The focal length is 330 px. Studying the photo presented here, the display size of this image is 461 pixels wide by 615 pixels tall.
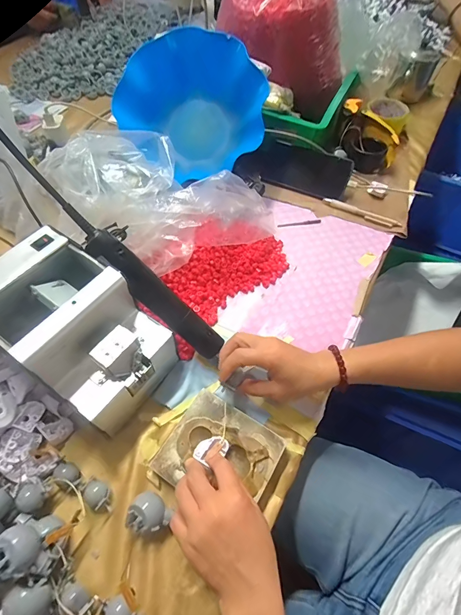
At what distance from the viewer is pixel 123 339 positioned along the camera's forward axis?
357 millimetres

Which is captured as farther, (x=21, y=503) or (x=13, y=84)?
(x=13, y=84)

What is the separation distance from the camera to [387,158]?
72.1 centimetres

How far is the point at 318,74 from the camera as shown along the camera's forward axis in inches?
29.05

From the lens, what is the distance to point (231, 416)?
387mm

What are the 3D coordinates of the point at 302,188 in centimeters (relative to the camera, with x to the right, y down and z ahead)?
(14.7, -24.3, 68.4)

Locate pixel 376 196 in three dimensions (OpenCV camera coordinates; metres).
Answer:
(0.288, -0.220, 0.662)

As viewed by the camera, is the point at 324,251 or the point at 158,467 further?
the point at 324,251

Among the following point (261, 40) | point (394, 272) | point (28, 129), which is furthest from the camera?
point (394, 272)

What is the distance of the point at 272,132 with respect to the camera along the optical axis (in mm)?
660

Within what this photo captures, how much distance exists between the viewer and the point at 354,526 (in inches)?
16.10

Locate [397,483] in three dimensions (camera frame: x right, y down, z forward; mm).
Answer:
(223, 234, 446)

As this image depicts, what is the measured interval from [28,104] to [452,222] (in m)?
1.321

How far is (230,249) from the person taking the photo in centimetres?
53.2

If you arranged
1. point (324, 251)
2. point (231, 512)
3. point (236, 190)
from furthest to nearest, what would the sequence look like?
point (324, 251), point (236, 190), point (231, 512)

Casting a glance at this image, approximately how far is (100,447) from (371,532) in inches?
13.46

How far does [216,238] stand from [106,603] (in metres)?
0.460

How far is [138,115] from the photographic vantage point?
601 mm

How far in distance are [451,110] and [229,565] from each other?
1893 millimetres

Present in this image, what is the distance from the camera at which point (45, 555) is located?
0.993 feet

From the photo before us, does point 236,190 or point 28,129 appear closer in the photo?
point 236,190

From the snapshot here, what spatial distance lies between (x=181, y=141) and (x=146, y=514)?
603 millimetres

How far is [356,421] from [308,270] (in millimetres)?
670
